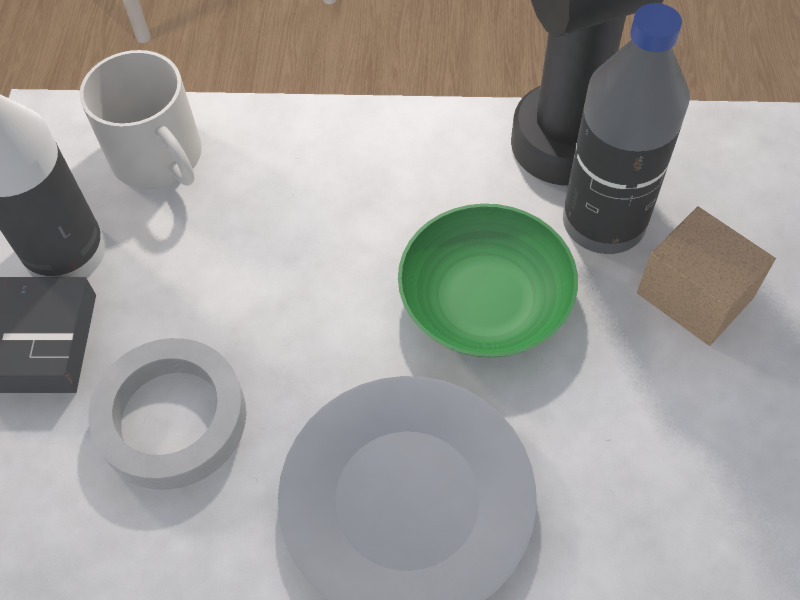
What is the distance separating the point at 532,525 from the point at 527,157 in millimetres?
312

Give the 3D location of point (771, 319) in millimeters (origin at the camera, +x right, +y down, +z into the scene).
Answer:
(287, 15, 748)

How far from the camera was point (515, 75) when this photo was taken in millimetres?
1850

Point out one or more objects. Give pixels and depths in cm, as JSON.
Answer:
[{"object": "mug", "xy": [136, 99], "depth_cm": 84.3}, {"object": "box", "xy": [704, 275], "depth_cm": 70.2}]

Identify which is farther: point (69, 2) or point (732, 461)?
point (69, 2)

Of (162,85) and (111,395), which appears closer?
(111,395)

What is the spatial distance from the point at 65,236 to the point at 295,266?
17.8 cm

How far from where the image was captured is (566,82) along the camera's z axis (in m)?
0.74

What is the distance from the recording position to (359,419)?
27.70 inches

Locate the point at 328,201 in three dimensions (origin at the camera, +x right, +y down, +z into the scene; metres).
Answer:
(-0.060, -0.083, 0.817)

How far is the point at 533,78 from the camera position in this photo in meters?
1.84

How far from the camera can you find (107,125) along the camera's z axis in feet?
2.50

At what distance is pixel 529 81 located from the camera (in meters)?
1.84

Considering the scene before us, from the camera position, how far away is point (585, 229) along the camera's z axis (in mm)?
766

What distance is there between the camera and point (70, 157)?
0.85m

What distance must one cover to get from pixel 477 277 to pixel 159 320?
0.831ft

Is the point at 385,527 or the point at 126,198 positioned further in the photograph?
the point at 126,198

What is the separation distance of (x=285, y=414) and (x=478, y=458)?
14.7cm
